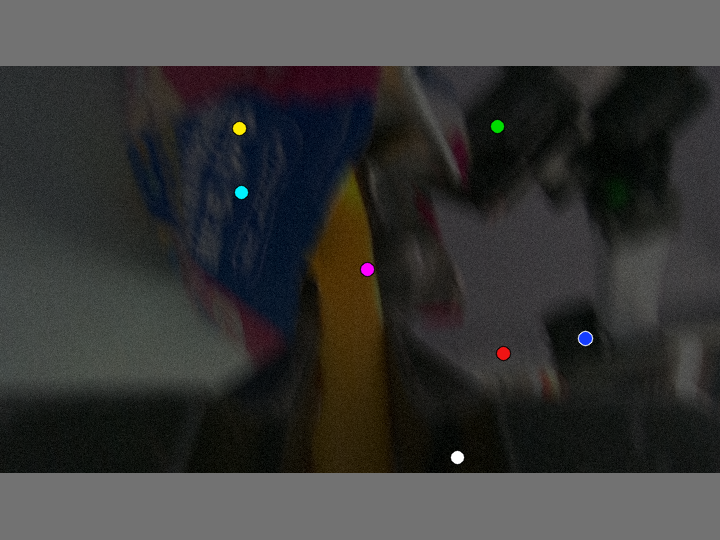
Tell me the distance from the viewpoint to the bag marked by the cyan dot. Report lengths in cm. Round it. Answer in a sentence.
The bag marked by the cyan dot appears at a camera distance of 18 cm.
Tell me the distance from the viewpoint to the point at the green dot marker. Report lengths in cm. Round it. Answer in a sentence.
The estimated depth of the point at the green dot marker from the camera is 26 cm.
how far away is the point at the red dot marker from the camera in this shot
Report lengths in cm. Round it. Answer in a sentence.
The distance between the camera and the point at the red dot marker comes out to 54 cm.
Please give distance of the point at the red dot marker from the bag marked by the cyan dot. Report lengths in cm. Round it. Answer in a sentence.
The distance separating the point at the red dot marker and the bag marked by the cyan dot is roughly 47 cm.
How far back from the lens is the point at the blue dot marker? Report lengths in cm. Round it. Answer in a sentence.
Along the camera's viewing axis, the point at the blue dot marker is 50 cm out.
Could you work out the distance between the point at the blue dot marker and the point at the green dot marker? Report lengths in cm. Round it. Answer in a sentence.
The actual distance between the point at the blue dot marker and the point at the green dot marker is close to 37 cm.
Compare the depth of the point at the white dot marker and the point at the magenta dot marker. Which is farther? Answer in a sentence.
As for the point at the white dot marker and the point at the magenta dot marker, the farther away is the point at the magenta dot marker.
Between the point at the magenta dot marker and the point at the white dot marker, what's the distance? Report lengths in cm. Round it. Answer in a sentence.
The distance of the point at the magenta dot marker from the point at the white dot marker is about 10 cm.
